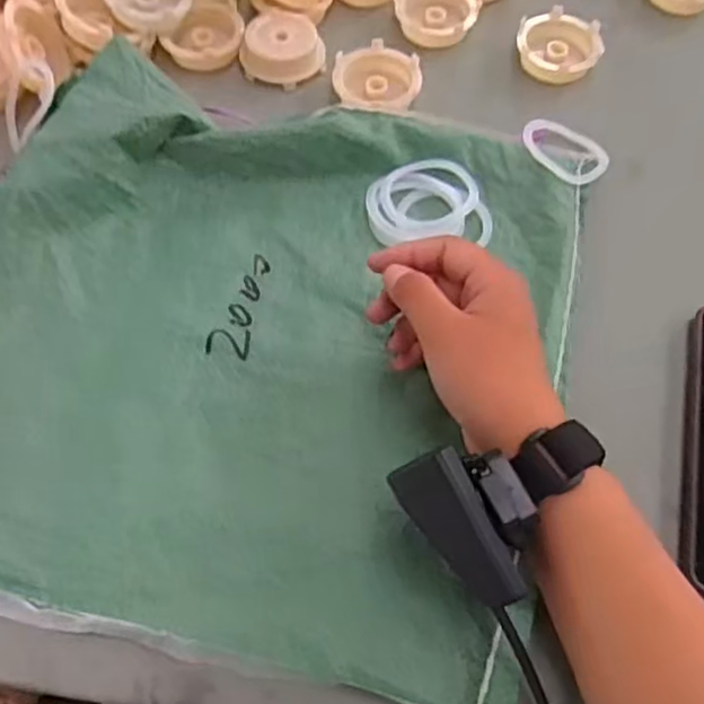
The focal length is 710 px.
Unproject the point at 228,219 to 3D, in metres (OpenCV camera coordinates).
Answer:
(-0.075, -0.079, 0.437)

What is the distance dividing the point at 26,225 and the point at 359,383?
20.9cm

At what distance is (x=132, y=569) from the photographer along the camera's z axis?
329 mm

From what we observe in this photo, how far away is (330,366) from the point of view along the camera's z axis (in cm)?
38.5

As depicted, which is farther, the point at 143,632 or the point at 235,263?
the point at 235,263

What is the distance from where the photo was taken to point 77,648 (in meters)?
0.31

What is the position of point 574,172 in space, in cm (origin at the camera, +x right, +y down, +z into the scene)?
(13.9, -11.1, 45.1)

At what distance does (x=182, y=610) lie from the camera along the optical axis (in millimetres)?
315

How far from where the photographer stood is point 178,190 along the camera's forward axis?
44.5 centimetres

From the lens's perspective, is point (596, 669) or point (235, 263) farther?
point (235, 263)

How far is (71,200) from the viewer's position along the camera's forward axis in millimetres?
416

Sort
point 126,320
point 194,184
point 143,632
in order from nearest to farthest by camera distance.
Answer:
point 143,632 → point 126,320 → point 194,184

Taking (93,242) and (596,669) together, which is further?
(93,242)

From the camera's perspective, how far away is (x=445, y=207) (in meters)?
0.44

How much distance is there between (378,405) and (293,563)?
0.09 meters

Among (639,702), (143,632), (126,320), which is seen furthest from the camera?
(126,320)

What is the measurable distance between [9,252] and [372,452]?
0.770ft

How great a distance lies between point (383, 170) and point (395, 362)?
0.14 meters

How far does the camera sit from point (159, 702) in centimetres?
30.2

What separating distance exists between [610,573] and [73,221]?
0.34 metres

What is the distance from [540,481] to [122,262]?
268mm

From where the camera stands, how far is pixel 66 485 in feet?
1.15

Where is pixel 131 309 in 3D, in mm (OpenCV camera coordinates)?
(-124, -23, 403)
